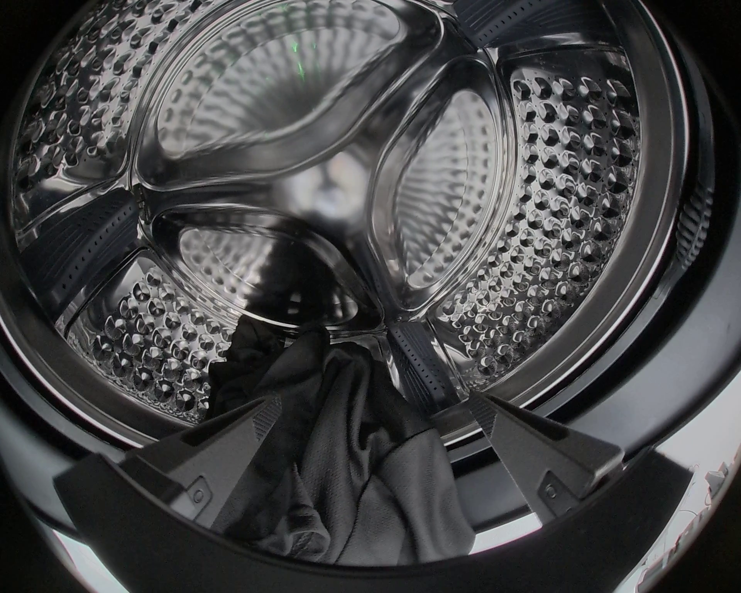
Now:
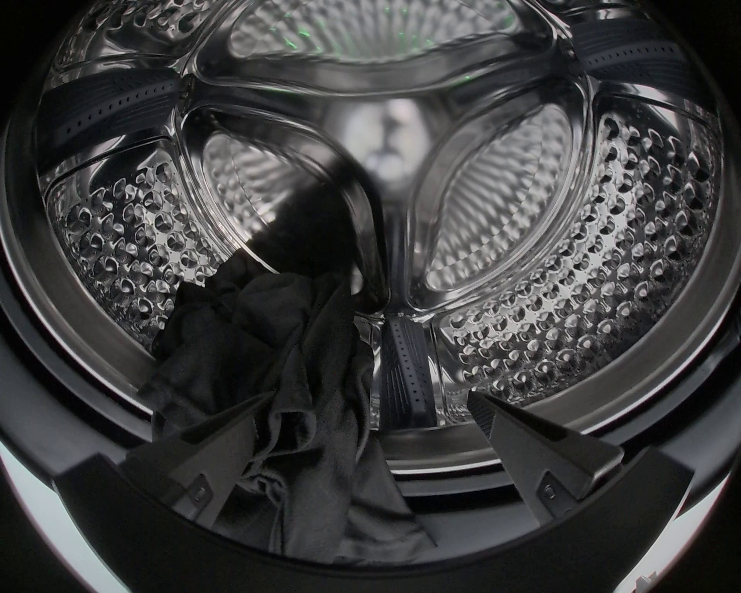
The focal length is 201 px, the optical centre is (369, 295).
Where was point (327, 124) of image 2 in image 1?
[274, 200]
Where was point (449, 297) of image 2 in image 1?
[434, 290]
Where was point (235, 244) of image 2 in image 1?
[237, 313]
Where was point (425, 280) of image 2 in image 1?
[407, 284]
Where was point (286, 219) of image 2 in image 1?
[269, 277]
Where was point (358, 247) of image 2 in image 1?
[338, 279]
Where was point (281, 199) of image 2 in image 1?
[258, 261]
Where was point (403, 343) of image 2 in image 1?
[408, 345]
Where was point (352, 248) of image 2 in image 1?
[334, 282]
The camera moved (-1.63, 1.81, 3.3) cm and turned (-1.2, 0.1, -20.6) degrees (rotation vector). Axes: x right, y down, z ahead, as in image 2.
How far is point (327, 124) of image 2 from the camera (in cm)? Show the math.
In image 1: (274, 200)
Lens distortion: too large to triangulate
Estimated depth ≈ 13.6 cm
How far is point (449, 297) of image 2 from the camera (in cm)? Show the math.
In image 1: (434, 290)
Lens distortion: small
With the camera's turn undone = (434, 290) rotated by (1.2, -0.1, 20.6) degrees = (432, 309)
Parallax in x = 432 − 449 = -17 px
Pixels from centre = 432 − 369 = 63 px
Depth = (focal length × move right − pixels from centre × move ahead) / parallax = (201 × (-1.63) − 63 × 3.3) / (-17) = (-327.63 − 207.9) / (-17) = -535.53 / (-17) = 31.5 cm
